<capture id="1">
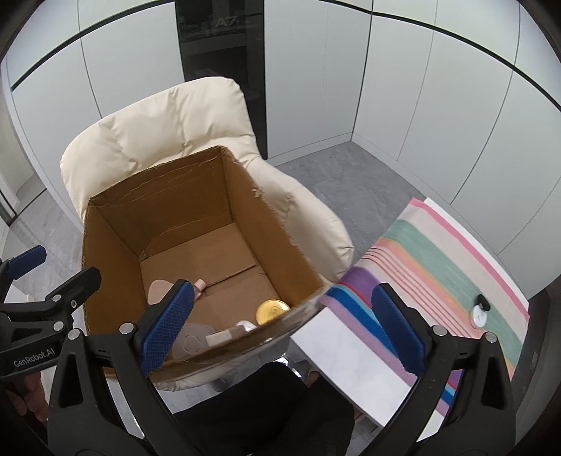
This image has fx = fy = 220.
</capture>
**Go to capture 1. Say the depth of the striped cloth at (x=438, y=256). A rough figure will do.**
roughly 416 mm

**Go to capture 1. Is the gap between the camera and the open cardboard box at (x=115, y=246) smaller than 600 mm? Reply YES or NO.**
YES

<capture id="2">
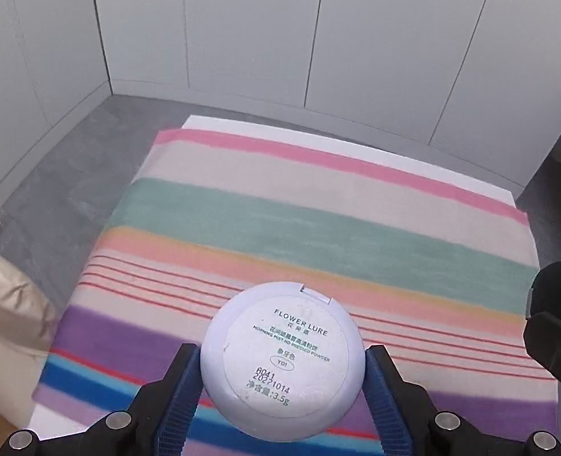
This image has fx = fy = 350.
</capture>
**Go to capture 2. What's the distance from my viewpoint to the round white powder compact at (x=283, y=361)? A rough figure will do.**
roughly 108 mm

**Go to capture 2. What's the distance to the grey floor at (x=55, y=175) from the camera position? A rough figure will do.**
roughly 1078 mm

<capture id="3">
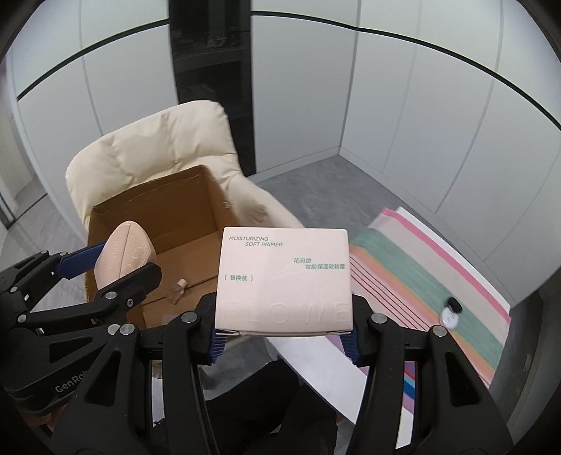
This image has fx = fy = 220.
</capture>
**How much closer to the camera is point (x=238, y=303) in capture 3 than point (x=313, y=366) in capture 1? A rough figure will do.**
233 mm

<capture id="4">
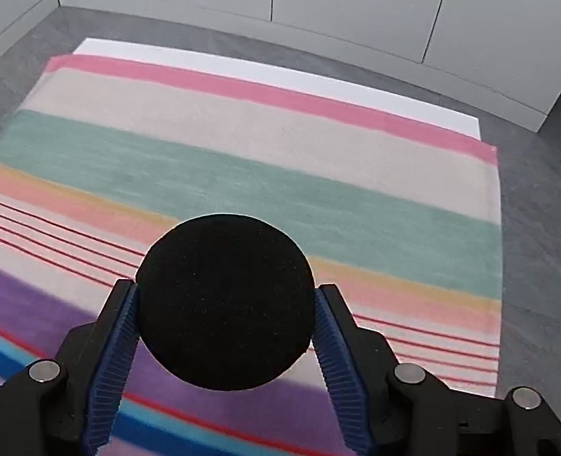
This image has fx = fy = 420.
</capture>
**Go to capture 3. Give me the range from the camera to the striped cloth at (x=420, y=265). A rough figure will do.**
roughly 469 mm

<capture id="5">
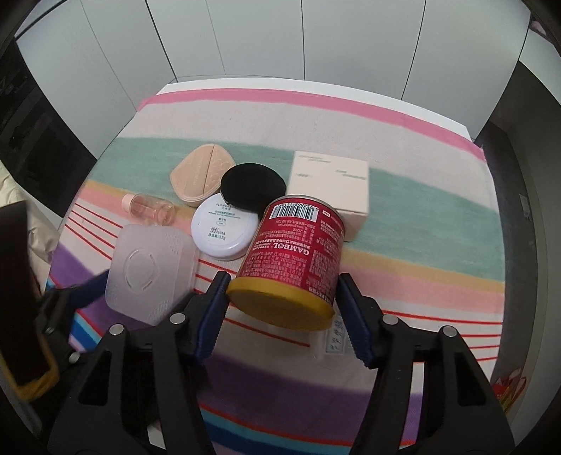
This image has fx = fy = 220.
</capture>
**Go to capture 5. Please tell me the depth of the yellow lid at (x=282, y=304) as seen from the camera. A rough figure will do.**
roughly 94 mm

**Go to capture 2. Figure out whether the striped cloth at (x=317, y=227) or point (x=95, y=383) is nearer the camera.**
point (x=95, y=383)

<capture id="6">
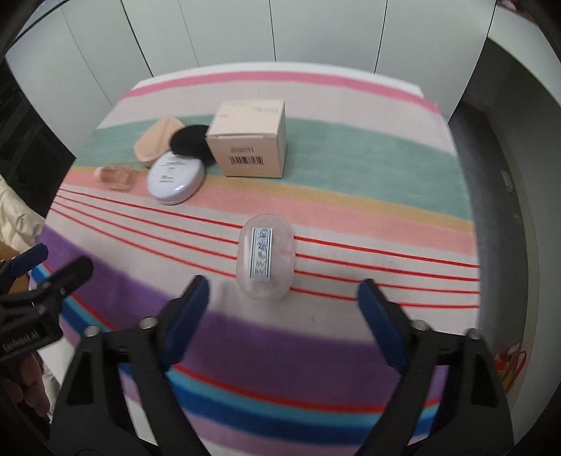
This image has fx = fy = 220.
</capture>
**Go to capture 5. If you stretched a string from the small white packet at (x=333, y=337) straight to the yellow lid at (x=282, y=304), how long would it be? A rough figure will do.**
roughly 61 mm

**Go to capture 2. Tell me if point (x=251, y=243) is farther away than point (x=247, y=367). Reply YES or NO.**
YES

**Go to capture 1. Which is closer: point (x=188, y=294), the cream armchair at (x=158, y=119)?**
point (x=188, y=294)

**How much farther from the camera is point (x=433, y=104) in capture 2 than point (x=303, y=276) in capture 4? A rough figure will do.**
937 mm

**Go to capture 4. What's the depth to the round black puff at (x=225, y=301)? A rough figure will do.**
roughly 113 mm

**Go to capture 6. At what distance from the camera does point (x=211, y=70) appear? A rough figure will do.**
roughly 283 mm

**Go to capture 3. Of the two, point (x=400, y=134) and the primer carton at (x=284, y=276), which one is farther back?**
point (x=400, y=134)

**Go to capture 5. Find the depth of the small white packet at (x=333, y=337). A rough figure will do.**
roughly 127 mm

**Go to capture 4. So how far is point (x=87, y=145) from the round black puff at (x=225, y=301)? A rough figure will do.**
roughly 366 mm

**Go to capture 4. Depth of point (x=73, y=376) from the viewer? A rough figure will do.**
roughly 74 mm

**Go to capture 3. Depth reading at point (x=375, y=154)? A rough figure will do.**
roughly 1365 mm

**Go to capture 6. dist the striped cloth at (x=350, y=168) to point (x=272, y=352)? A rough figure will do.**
roughly 158 mm

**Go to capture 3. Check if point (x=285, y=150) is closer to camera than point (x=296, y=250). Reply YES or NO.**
NO

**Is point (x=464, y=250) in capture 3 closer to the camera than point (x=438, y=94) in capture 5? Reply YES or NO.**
NO

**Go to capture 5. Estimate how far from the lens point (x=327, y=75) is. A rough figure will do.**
roughly 806 mm

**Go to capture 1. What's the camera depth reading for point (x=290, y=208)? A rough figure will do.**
roughly 445 mm

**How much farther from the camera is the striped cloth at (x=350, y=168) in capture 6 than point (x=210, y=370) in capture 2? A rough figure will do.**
73 mm

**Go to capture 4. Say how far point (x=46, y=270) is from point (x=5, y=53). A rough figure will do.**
roughly 1313 mm

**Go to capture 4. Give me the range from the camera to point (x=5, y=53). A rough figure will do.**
roughly 1166 mm

